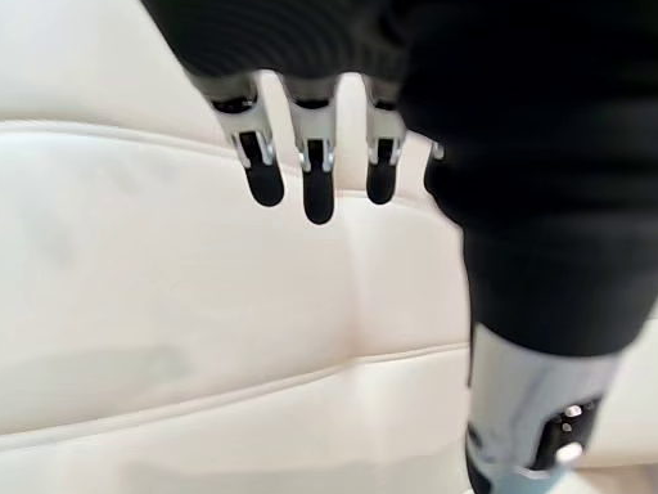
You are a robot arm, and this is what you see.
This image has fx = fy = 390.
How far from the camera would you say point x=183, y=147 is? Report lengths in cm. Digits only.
30.6
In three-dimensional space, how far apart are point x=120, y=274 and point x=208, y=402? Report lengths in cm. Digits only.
10.5
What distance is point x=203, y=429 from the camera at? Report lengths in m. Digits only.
0.267
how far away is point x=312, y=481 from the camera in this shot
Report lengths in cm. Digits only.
32.1
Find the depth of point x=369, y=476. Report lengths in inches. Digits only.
14.7
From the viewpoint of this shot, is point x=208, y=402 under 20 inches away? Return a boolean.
true
